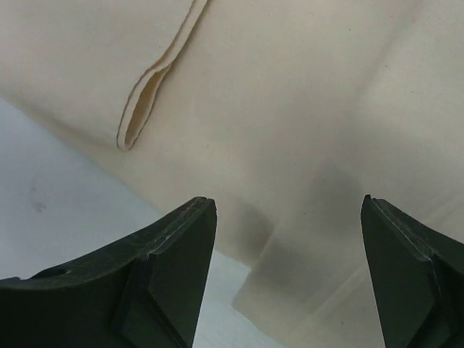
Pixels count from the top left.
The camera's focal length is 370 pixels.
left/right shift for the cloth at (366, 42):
5cm to the right.
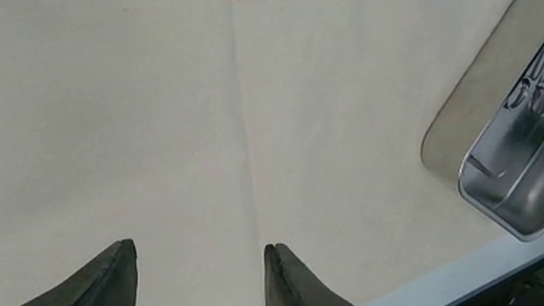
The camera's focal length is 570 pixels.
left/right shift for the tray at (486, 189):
23cm to the right.
